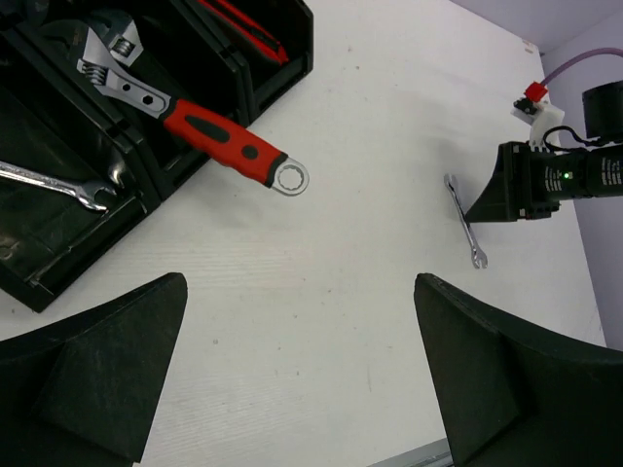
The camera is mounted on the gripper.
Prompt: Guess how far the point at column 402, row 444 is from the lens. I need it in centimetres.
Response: Depth: 42.3 cm.

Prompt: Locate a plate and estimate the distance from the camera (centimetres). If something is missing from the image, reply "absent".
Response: absent

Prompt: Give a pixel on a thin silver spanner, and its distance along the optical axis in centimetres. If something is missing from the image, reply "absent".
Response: column 48, row 179, 29.8 cm

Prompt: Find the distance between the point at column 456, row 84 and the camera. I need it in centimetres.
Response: Approximately 63.1 cm.

